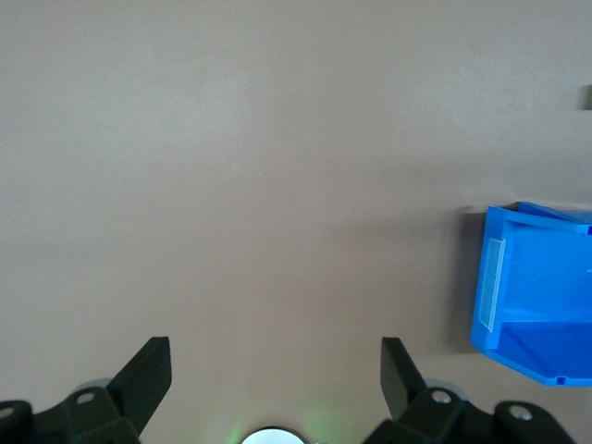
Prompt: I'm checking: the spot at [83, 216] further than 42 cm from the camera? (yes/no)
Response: yes

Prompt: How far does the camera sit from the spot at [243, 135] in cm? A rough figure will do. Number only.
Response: 57

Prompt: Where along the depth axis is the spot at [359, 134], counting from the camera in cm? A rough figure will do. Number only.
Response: 56

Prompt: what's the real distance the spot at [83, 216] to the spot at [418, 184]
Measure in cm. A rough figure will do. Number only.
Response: 56

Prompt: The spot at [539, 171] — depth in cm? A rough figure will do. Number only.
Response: 57

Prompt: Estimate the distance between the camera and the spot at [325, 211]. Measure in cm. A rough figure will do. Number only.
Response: 59

